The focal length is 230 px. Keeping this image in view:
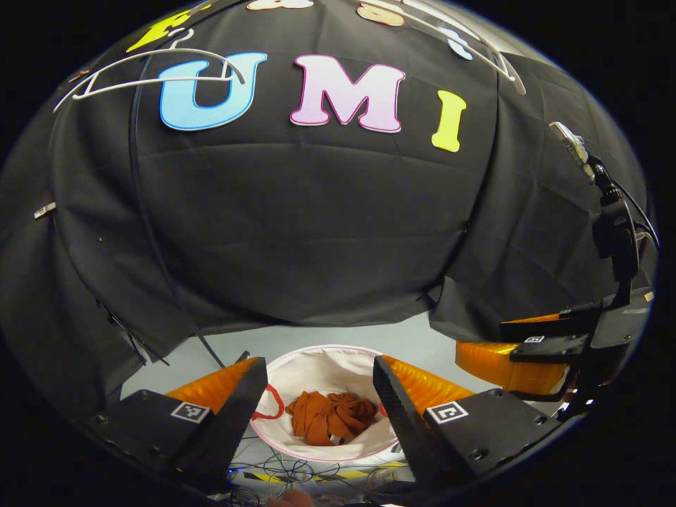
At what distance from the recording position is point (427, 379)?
106 mm

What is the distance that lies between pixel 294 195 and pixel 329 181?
11.2 centimetres

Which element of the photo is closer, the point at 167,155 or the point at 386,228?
the point at 167,155

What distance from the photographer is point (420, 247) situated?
924 millimetres

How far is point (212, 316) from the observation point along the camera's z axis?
0.885 meters

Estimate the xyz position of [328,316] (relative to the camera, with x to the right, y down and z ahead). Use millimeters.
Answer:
(-44, 354, 1074)

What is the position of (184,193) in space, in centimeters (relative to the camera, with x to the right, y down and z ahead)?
(-42.9, -19.8, 50.6)

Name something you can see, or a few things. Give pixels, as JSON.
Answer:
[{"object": "white rail", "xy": [469, 46]}, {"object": "orange knitted garment", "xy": [332, 417]}, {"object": "round white laundry hamper", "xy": [321, 359]}, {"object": "bare white hanger", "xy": [152, 74]}]

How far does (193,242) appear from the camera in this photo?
0.610 m

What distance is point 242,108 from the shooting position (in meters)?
0.432

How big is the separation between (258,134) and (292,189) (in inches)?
8.19

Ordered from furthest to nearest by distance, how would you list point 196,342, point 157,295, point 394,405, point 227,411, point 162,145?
point 196,342, point 157,295, point 162,145, point 394,405, point 227,411

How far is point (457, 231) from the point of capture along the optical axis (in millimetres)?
947

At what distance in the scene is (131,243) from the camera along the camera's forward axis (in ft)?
1.750

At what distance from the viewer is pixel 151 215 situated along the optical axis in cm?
49.3

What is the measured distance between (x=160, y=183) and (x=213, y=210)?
19.6cm

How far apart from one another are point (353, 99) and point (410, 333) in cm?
124.4

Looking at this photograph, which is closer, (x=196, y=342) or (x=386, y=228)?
(x=386, y=228)
